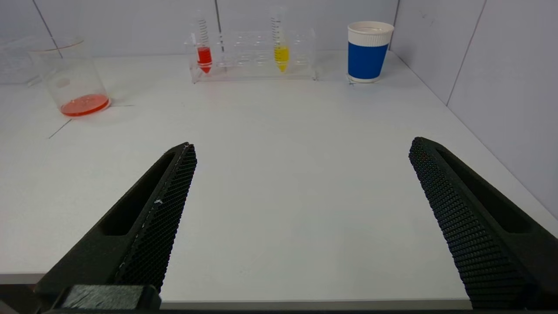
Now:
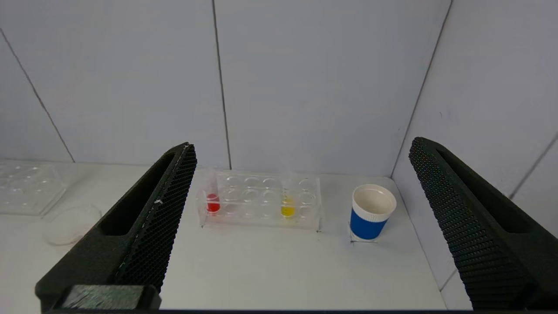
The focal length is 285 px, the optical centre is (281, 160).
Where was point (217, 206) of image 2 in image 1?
[208, 56]
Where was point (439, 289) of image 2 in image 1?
[445, 104]
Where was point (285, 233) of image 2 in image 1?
[281, 82]
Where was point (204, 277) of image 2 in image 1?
[197, 109]
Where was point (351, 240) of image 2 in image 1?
[350, 82]
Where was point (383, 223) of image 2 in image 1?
[384, 50]
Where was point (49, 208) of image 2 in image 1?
[37, 80]
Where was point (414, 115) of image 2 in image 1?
out of view
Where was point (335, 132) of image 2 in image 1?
out of view
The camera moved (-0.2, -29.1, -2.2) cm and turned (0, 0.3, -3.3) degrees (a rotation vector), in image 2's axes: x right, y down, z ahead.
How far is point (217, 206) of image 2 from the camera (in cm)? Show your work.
In image 1: (208, 56)
Lens distortion: small
Corrected for the turn = (208, 56) rotated by (0, -0.3, 3.3) degrees = (213, 52)
Disparity in y = 52 - 206 = -154 px
Pixels from centre = 52 - 160 = -108 px
Depth = (focal length * move down - pixels from centre * move ahead) / disparity = (285 * (-29.1) - (-108) * (-2.2)) / (-154) = (-8293.5 - 237.6) / (-154) = -8531.1 / (-154) = 55.4 cm
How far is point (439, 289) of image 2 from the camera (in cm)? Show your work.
In image 1: (445, 104)
Lens distortion: small
Corrected for the turn = (445, 104) rotated by (0, -0.3, 3.3) degrees = (446, 114)
Disparity in y = 114 - 289 = -175 px
Pixels from centre = 114 - 160 = -46 px
Depth = (focal length * move down - pixels from centre * move ahead) / disparity = (285 * (-29.1) - (-46) * (-2.2)) / (-175) = (-8293.5 - 101.2) / (-175) = -8394.7 / (-175) = 48.0 cm
